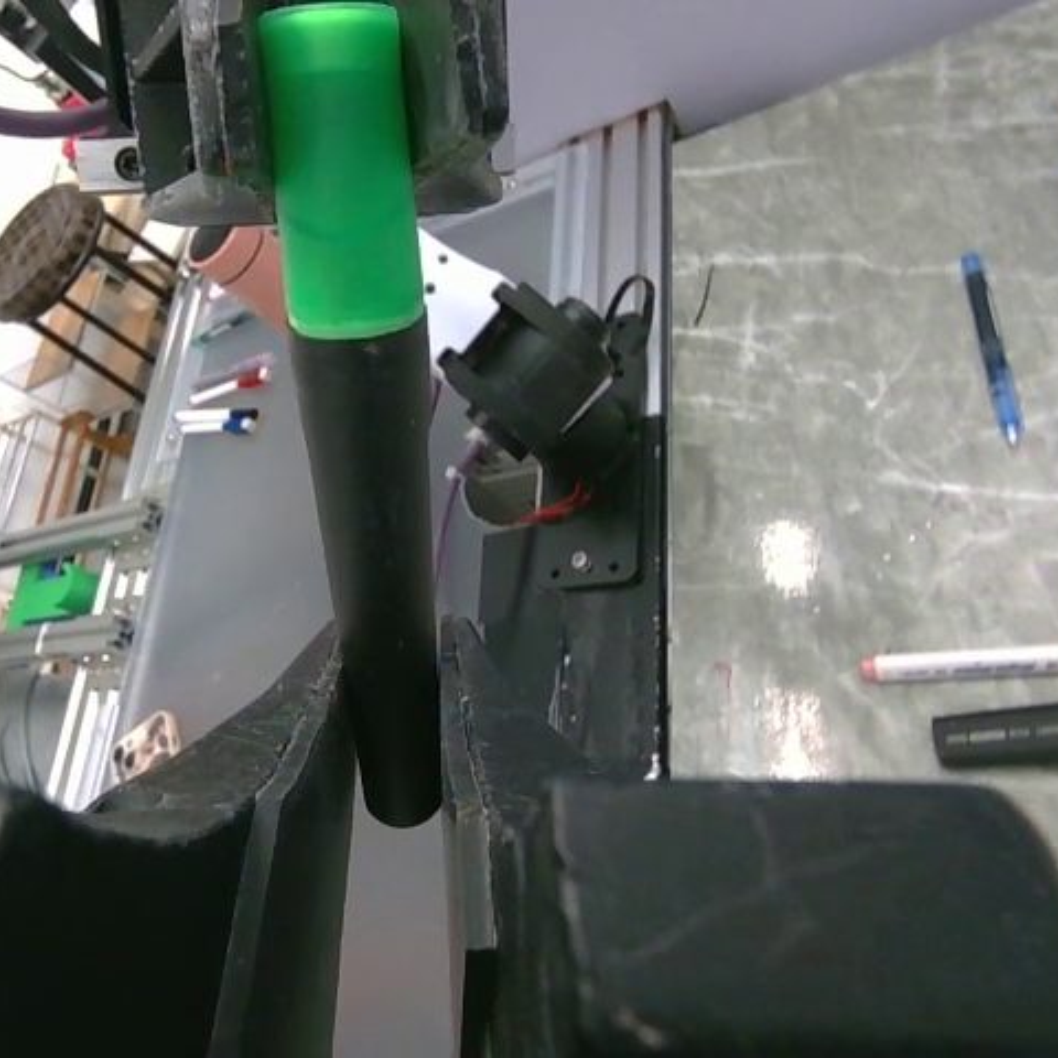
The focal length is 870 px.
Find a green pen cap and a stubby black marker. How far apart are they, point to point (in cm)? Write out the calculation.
Green pen cap: pixel (338, 166), depth ≈ 8.1 cm
Stubby black marker: pixel (371, 530), depth ≈ 10.0 cm
Offset across the image ≈ 3.4 cm
Depth offset = 10.0 - 8.1 = 1.9 cm
Distance = √(offset across the image² + depth offset²) = √(3.4² + 1.9²) = 3.9 cm
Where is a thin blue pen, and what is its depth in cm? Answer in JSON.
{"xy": [990, 342], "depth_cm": 45.8}
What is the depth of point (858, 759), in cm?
42.4
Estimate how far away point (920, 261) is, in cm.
50.6
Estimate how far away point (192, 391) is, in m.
0.90
